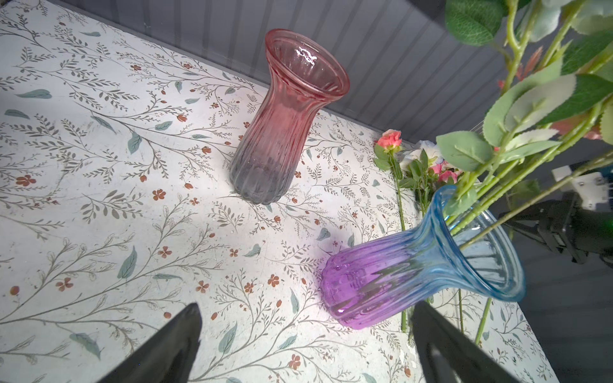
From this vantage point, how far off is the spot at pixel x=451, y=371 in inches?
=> About 3.0 inches.
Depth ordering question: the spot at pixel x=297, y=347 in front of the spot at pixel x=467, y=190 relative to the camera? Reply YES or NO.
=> NO.
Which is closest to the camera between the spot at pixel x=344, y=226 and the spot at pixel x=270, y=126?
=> The spot at pixel x=270, y=126.
